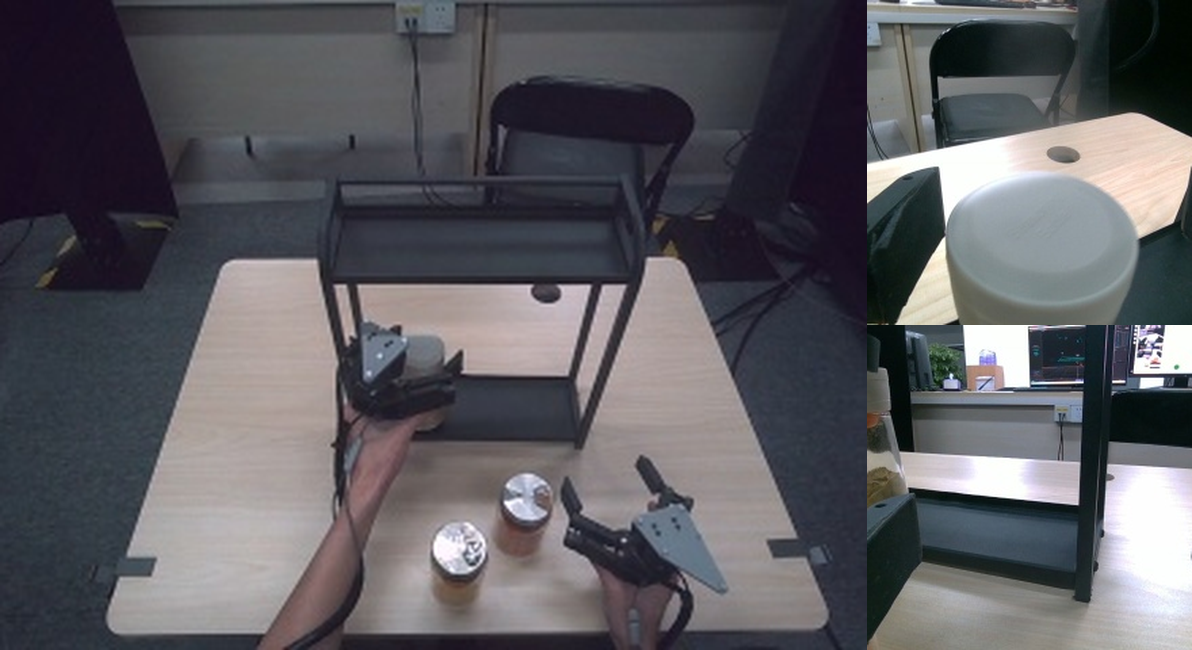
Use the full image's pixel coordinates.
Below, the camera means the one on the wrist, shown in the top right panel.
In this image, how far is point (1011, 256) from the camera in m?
0.078

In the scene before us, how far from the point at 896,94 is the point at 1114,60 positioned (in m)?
1.149

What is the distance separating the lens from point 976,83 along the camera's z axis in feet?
5.055

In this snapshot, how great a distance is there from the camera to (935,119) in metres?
1.145

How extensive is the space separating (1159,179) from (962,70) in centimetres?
74.1

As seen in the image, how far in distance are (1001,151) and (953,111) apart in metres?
0.784

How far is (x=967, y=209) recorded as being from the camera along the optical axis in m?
0.093

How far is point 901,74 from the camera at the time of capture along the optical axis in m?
1.403

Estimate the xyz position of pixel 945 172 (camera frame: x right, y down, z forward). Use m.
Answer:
(-0.125, 0.015, 0.445)

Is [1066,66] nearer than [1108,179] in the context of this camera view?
No

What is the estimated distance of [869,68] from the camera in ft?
4.336

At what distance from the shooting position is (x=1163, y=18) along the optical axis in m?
1.410

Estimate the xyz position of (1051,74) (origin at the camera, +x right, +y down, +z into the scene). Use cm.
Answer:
(8.3, -32.2, 108.8)

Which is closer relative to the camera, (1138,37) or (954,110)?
(954,110)

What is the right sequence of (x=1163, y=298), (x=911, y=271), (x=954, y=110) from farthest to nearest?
(x=954, y=110) → (x=1163, y=298) → (x=911, y=271)

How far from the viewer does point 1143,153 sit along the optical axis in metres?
0.532

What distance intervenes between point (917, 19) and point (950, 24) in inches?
6.18

